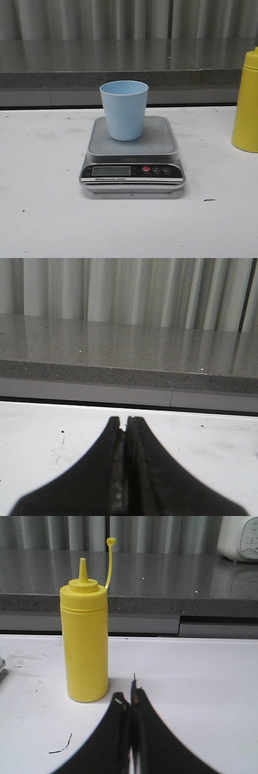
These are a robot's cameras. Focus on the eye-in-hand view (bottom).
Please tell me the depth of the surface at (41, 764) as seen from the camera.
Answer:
29.9 cm
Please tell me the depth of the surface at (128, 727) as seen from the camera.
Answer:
9.1 cm
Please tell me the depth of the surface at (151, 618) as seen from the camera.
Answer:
58.7 cm
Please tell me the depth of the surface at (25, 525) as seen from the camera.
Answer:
105.4 cm
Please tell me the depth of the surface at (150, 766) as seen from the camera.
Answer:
6.4 cm
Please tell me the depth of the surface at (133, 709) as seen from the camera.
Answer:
9.5 cm
